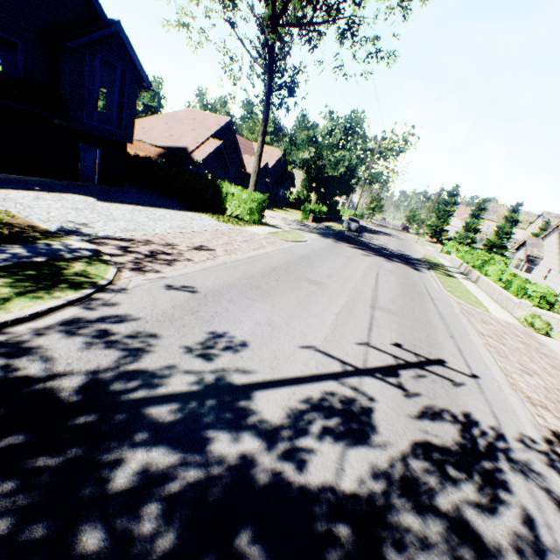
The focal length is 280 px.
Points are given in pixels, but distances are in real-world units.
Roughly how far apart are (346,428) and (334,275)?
29.7ft

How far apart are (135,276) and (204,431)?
16.4 ft

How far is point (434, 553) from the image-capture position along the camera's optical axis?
302 cm

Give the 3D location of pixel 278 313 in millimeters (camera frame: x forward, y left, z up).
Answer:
(7508, 35, -903)

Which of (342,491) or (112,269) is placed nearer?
(342,491)

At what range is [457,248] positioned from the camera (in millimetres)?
42938

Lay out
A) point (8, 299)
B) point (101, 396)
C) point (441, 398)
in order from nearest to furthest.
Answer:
point (101, 396), point (8, 299), point (441, 398)

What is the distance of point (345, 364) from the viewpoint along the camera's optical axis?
605 cm

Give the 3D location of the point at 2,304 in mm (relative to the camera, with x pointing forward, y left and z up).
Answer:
(4770, 4732, -410)

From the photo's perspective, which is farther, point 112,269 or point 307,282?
point 307,282

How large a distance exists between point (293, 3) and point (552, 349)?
2285 centimetres

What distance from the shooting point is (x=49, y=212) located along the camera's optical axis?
1043 centimetres

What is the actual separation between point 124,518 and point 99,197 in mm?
16399

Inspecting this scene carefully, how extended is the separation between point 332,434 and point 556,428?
5.38 metres

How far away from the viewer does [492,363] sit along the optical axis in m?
8.20

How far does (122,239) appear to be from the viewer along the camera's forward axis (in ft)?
31.9

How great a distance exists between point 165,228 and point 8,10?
38.6 feet

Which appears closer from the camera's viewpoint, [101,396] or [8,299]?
[101,396]

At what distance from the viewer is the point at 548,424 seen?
5.92 metres

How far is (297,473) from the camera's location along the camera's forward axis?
11.3ft

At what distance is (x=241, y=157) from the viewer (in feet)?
105

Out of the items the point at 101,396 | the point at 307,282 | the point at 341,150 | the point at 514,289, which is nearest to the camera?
the point at 101,396

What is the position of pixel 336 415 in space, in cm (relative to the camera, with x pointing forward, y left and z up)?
(456, -92, -220)
